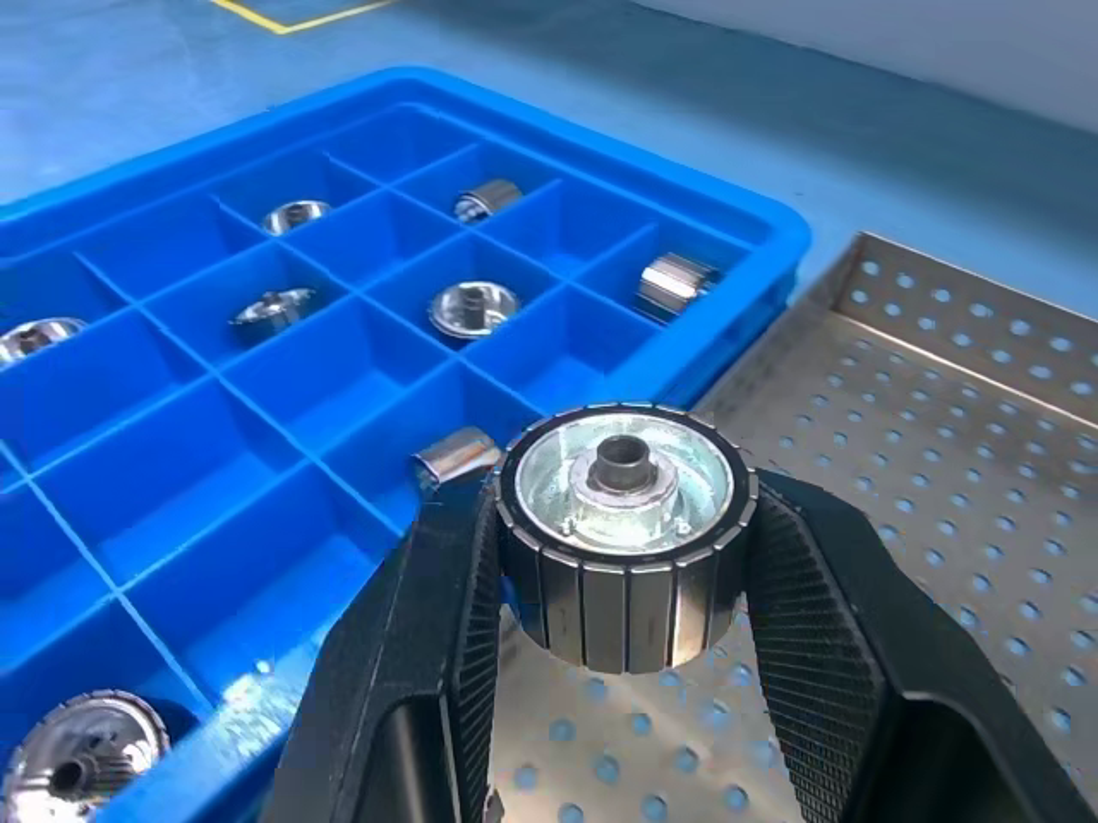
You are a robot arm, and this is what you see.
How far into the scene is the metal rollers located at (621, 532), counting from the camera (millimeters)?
83 mm.
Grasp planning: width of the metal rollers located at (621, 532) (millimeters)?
29 mm wide.
